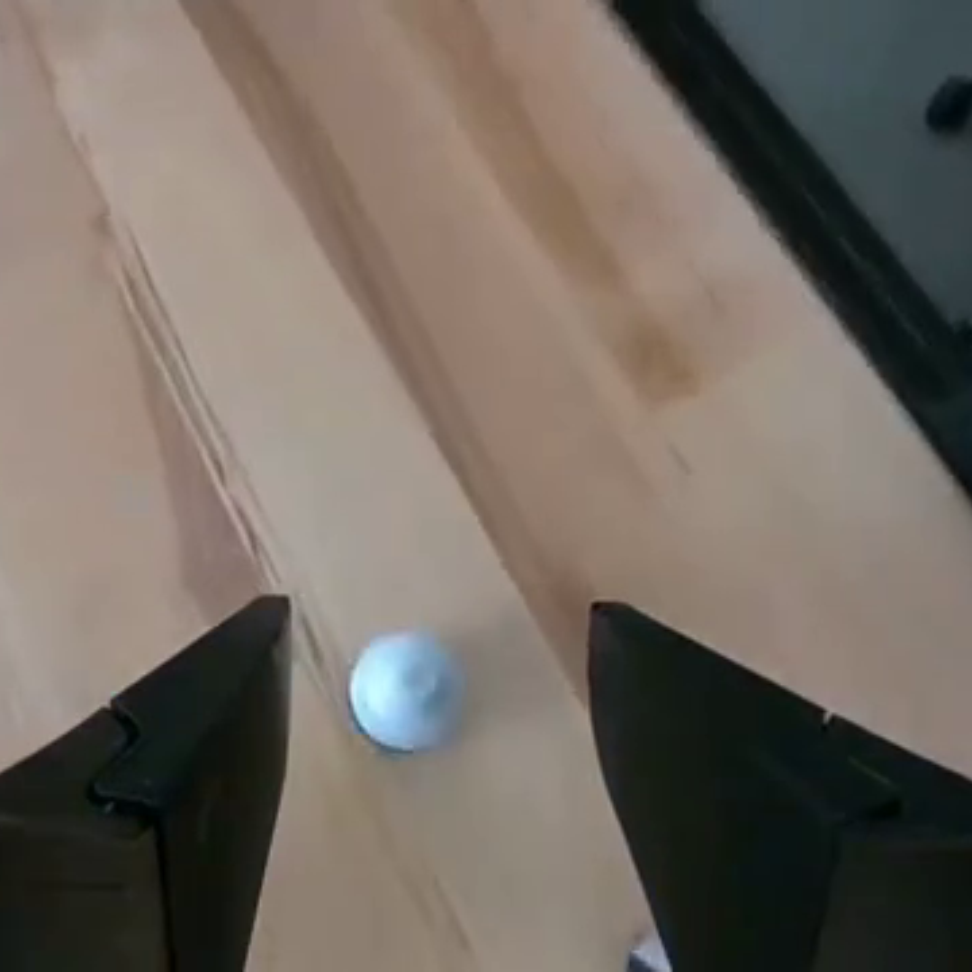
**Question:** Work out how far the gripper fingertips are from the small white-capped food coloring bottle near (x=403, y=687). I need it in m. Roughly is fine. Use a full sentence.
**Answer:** The gap between the jaw tips and the small white-capped food coloring bottle near (x=403, y=687) is about 0.02 meters.

